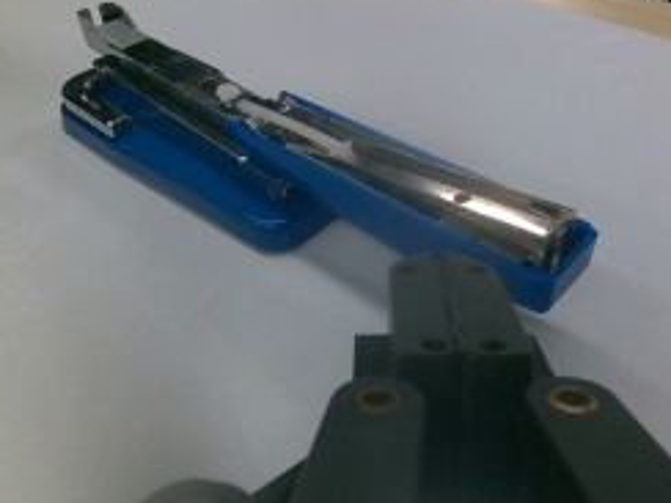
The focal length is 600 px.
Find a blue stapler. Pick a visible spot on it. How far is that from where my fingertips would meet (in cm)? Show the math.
Where the fingertips would meet: at (431, 300), depth ≈ 11.2 cm
Blue stapler: at (273, 166), depth ≈ 18.2 cm
Forward = object depth - fingertip depth = 18.2 - 11.2 = 7.0 cm
Right of the fingertips ≈ -4.2 cm
Down from the fingertips ≈ -3.7 cm
Total distance = sqrt(forward^2 + right^2 + down^2) = sqrt(7.0^2 + (-4.2)^2 + (-3.7)^2) = 9.0 cm
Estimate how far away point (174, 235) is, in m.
0.195
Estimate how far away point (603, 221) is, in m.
0.196
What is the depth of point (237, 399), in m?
0.150
